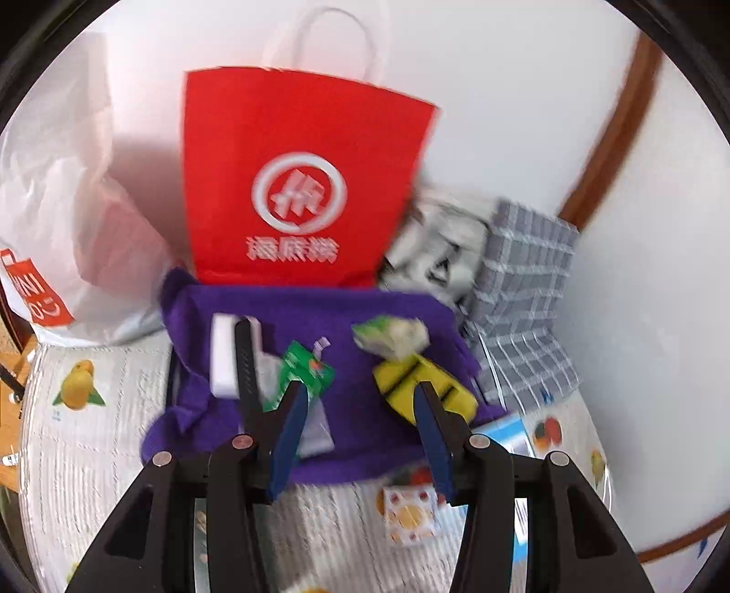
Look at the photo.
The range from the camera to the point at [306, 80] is 15.8 centimetres.
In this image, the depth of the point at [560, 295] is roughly 43.3 centimetres.
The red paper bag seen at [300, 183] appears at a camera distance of 23.1 centimetres.
